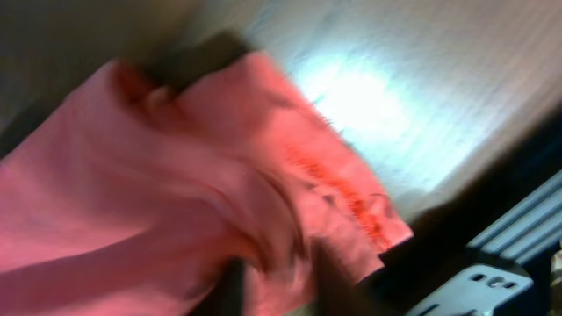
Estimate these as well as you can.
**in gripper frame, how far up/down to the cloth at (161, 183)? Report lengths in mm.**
up: 21 millimetres

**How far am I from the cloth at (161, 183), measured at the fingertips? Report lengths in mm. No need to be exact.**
roughly 48 millimetres

